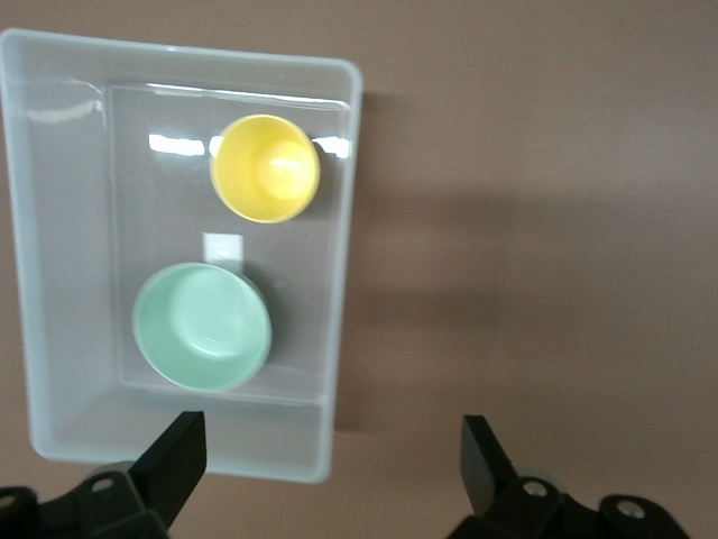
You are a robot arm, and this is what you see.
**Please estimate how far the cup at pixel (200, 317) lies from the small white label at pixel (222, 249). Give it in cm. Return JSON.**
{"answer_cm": 7.2}

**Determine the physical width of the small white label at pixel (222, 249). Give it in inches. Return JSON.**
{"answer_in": 1.5}

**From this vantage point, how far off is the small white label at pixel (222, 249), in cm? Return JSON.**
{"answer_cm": 41.8}

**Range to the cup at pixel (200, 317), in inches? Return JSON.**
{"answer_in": 17.0}

